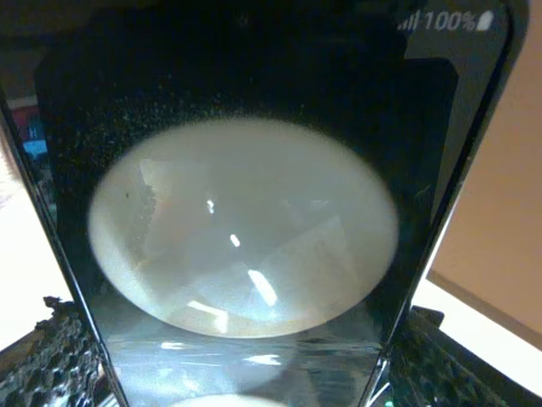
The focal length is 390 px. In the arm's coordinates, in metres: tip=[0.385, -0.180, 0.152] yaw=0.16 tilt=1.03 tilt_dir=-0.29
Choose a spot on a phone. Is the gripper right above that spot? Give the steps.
Phone: pixel (242, 112)
Going straight down, the gripper lands at: (245, 328)
Gap right in the image ≈ 0.010 m
Gap up in the image ≈ 0.055 m
Image right, in the arm's axes = (cos(yaw), sin(yaw)) = (cos(0.16), sin(0.16)) = (0.987, 0.159)
Image up, in the arm's axes = (-sin(yaw), cos(yaw)) = (-0.159, 0.987)
Move = gap right × image right + gap up × image up = 0.010 × (0.987, 0.159) + 0.055 × (-0.159, 0.987) = (0.001, 0.056) m
New position = tip + move = (0.385, -0.180) + (0.001, 0.056) = (0.386, -0.124) m
Distance to move = √(0.001² + 0.056²) = 0.056 m
Lined up (within 0.02 m)? 0.056 ≥ 0.02, so no
